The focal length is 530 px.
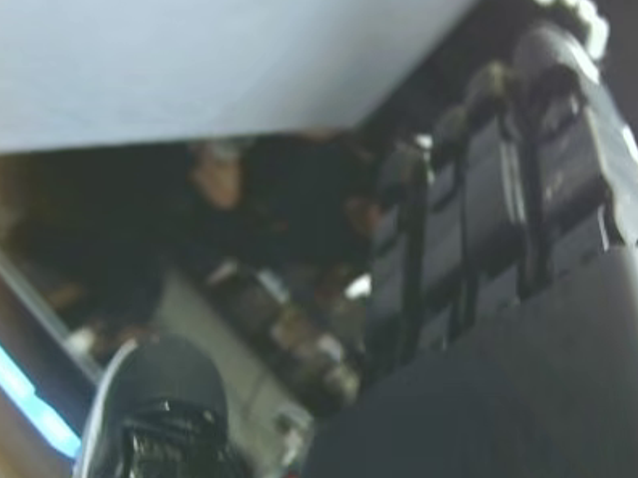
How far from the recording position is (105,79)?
38.1 centimetres

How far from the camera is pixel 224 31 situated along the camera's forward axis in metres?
0.43

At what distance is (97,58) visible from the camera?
36.1cm

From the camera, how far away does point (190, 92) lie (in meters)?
0.46

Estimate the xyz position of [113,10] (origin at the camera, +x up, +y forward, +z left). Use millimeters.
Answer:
(131, 338, 115)

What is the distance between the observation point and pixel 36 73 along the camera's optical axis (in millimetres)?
335

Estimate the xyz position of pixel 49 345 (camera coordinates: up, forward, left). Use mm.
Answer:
(-96, 530, 237)

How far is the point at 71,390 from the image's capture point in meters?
0.51

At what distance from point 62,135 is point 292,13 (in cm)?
20.4

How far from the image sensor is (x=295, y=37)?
1.648 feet

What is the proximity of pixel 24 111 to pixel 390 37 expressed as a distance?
0.43 m

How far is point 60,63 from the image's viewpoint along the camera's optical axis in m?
0.34

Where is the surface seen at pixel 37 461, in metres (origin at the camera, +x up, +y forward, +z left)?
(-0.170, 0.447, 0.211)

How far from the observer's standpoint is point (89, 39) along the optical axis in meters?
0.34
